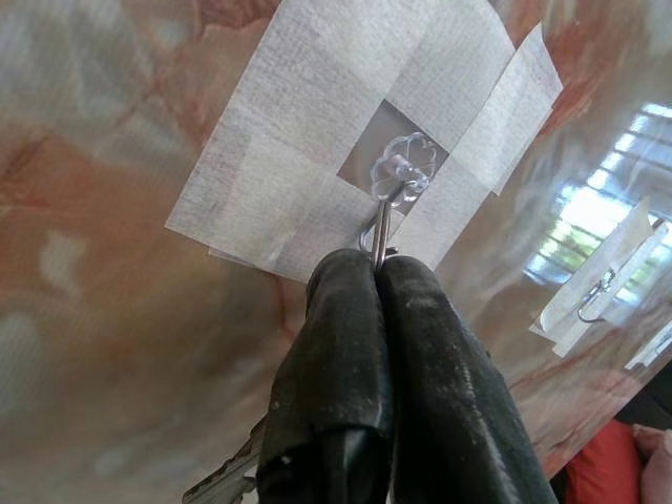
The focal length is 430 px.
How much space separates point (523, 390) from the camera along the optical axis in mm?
299

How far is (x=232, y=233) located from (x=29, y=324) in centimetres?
5.0

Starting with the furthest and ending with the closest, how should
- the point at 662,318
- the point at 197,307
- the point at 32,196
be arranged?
1. the point at 662,318
2. the point at 197,307
3. the point at 32,196

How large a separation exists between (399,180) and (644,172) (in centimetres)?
15.4

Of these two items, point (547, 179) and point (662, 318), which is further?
point (662, 318)

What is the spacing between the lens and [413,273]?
0.097m

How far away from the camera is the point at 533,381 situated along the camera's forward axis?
300 mm

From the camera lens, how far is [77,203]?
0.087 metres

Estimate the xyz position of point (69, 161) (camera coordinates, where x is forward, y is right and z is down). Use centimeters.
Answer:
(8.3, -5.1, -1.7)

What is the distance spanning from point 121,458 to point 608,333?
1.120ft

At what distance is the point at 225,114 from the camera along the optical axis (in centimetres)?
9.2

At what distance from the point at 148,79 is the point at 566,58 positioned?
0.405ft

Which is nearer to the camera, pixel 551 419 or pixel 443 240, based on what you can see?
pixel 443 240

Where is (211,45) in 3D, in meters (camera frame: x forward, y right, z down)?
(0.083, -0.024, -0.040)

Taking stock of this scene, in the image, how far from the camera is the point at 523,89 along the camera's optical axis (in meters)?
0.130

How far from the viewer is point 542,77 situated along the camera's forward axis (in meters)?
0.132

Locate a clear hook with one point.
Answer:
(404, 168)

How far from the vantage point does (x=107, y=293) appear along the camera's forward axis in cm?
10.2

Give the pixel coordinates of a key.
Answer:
(223,485)
